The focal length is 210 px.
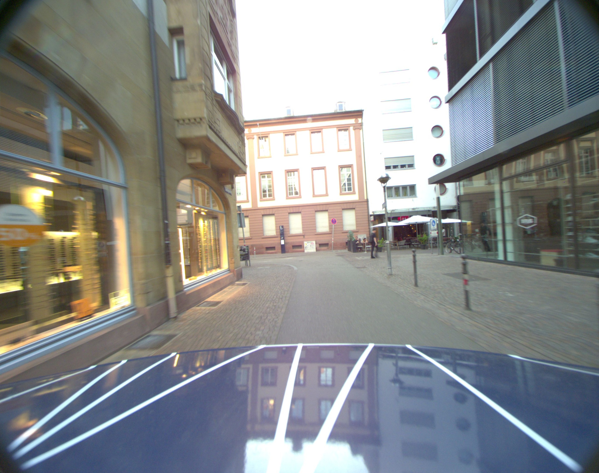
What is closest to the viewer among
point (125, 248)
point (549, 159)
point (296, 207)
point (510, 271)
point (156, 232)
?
point (125, 248)

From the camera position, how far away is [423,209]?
68.1ft

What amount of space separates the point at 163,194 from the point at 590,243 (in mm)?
10360

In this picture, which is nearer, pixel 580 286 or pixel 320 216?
pixel 580 286

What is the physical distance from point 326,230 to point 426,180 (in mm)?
10851

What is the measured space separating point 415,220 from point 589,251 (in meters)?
12.5

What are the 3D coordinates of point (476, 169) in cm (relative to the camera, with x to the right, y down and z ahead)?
(687, -268, 820)

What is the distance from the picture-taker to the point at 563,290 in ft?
16.2

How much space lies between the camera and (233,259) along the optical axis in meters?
7.76

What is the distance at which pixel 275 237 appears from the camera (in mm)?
21482

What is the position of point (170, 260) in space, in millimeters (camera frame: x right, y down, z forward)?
(-2701, 456, 4376)

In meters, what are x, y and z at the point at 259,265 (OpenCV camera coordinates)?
(-2.69, 1.75, 13.86)

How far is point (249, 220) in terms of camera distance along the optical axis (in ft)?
71.2

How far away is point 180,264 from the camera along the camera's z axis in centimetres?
603

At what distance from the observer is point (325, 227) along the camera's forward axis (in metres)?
21.4

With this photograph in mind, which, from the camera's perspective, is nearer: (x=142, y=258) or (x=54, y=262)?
(x=142, y=258)

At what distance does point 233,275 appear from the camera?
7688 millimetres

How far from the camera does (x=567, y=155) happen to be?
5.64 metres

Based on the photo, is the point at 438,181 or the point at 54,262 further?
the point at 438,181

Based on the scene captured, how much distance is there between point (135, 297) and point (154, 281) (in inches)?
16.9

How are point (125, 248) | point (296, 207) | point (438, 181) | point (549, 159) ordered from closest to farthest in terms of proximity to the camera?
point (125, 248) → point (549, 159) → point (438, 181) → point (296, 207)

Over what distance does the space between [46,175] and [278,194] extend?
19.3 meters

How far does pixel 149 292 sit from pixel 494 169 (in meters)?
11.4
